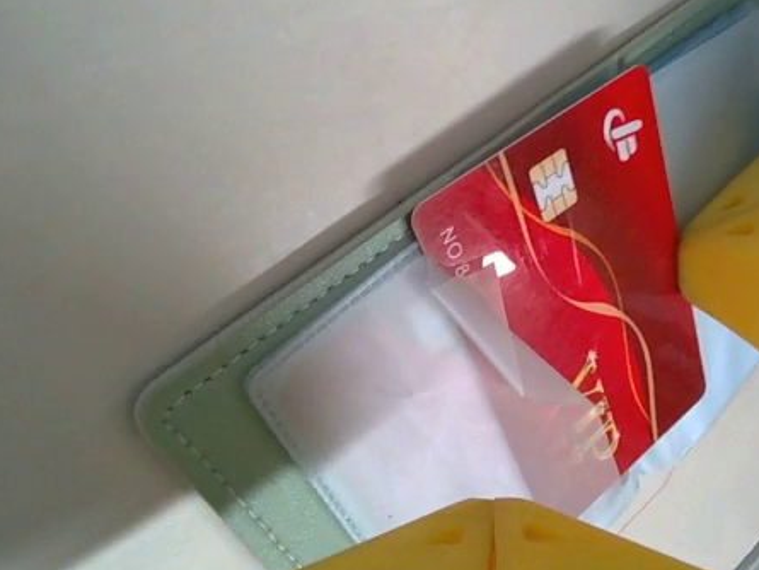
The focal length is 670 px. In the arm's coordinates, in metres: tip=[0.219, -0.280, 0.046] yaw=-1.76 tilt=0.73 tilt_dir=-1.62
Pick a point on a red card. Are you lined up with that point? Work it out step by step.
Red card: pixel (567, 214)
Spot straight below the gripper: (377, 443)
Gap right in the image ≈ 0.038 m
Gap up in the image ≈ 0.034 m
Image right, in the arm's axes = (cos(yaw), sin(yaw)) = (cos(-1.76), sin(-1.76)) = (-0.188, -0.982)
Image up, in the arm's axes = (-sin(yaw), cos(yaw)) = (0.982, -0.188)
Move = gap right × image right + gap up × image up = 0.038 × (-0.188, -0.982) + 0.034 × (0.982, -0.188) = (0.026, -0.044) m
Goal = tip + move = (0.219, -0.280) + (0.026, -0.044) = (0.245, -0.324) m
Distance to move = √(0.026² + (-0.044)²) = 0.051 m
Lined up (within 0.02 m)? 0.051 ≥ 0.02, so no
